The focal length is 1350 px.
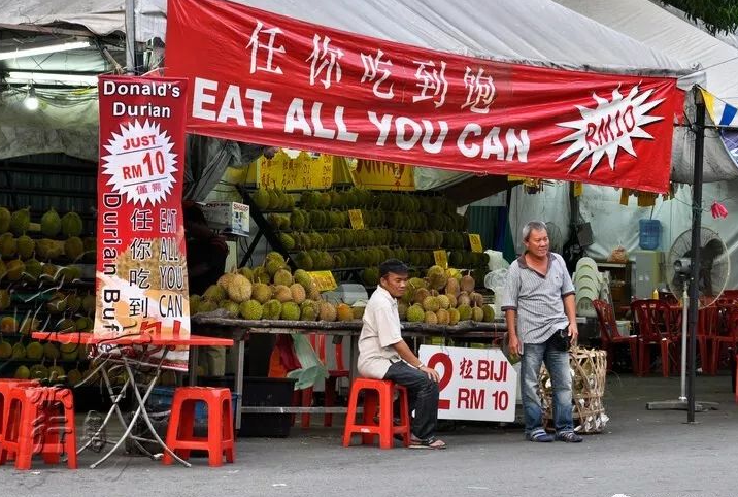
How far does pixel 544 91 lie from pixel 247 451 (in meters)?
3.83

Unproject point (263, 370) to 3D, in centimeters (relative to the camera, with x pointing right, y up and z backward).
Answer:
(-104, -121, -1334)

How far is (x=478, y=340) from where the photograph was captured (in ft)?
41.6

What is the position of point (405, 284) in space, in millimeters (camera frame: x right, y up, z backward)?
(311, -302, -11484)

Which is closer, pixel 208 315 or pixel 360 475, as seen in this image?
pixel 360 475

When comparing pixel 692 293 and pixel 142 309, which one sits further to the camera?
pixel 692 293

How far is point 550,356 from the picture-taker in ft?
37.2

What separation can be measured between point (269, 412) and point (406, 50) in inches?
126

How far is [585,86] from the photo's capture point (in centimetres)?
1154

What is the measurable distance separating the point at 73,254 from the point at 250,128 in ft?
15.3

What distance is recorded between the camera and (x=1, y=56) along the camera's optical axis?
10.7 meters

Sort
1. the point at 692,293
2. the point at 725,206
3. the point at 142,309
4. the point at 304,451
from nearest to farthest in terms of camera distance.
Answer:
1. the point at 142,309
2. the point at 304,451
3. the point at 692,293
4. the point at 725,206

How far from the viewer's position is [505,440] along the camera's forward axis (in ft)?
37.5

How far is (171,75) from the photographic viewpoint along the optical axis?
885 centimetres

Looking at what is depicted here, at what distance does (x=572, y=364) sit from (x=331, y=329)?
7.38ft

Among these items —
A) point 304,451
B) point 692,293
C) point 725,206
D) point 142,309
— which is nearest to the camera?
point 142,309

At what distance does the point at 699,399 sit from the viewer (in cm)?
1573

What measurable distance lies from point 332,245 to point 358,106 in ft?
16.3

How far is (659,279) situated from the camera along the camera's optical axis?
73.3 ft

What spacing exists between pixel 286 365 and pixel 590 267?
27.2ft

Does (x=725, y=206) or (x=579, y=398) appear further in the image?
(x=725, y=206)

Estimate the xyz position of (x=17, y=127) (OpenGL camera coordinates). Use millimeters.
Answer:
(-3304, 1137, -12680)

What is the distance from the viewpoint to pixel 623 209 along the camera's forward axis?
23.4 m
